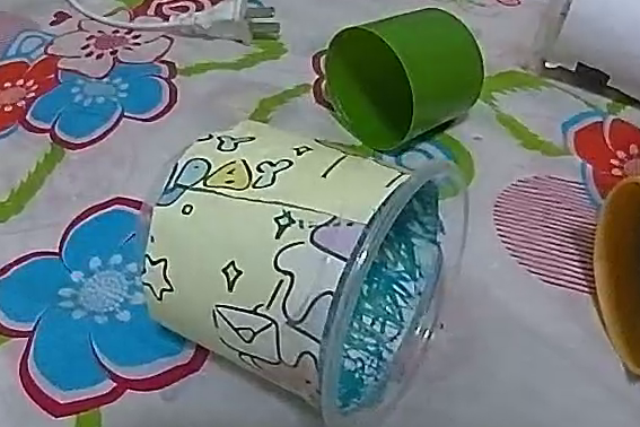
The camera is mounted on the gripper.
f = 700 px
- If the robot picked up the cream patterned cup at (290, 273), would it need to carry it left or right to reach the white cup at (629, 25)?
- Right
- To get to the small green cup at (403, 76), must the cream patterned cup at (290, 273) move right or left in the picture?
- Right
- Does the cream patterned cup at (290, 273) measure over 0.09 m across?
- No
